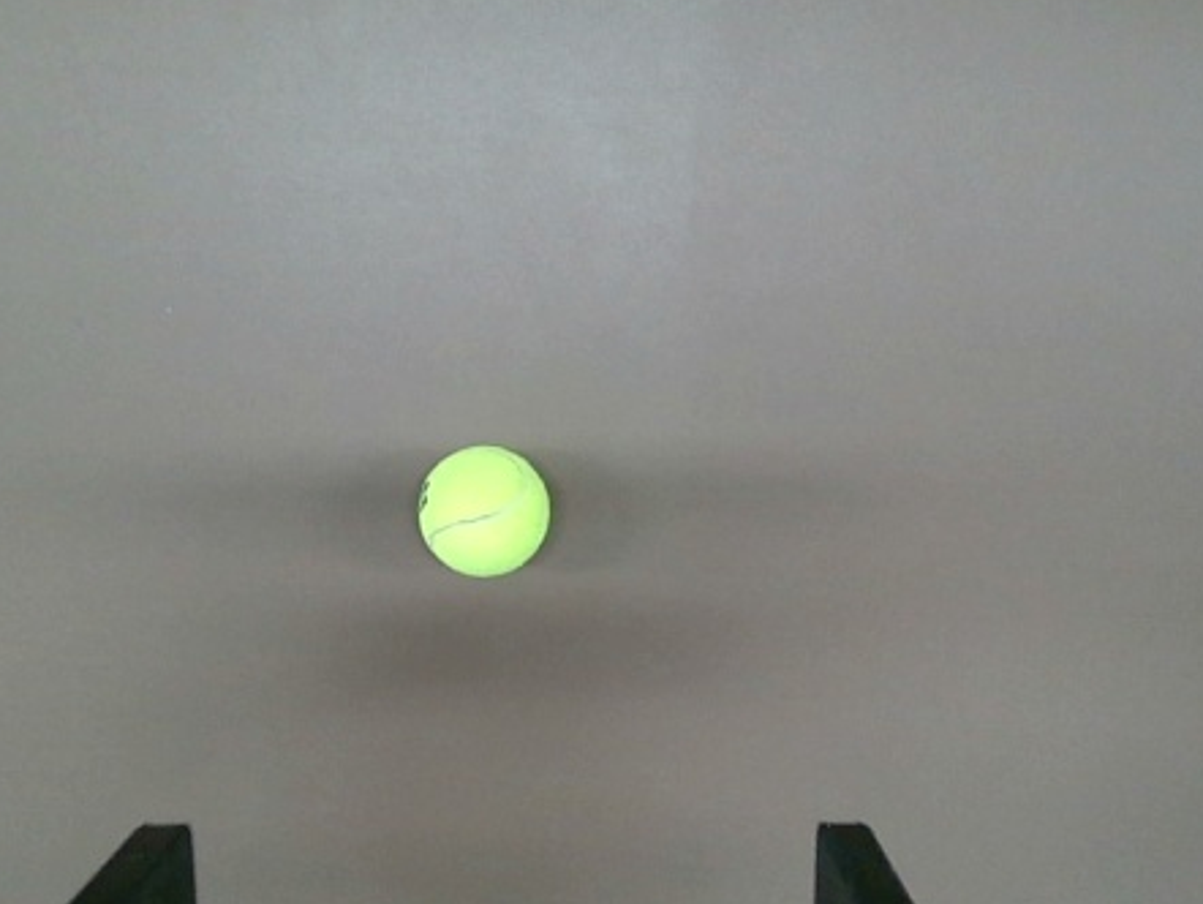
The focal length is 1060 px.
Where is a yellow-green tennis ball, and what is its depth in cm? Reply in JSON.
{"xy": [485, 496], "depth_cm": 49.9}
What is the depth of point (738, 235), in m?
0.540
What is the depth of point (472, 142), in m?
0.527
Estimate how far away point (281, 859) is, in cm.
58.5
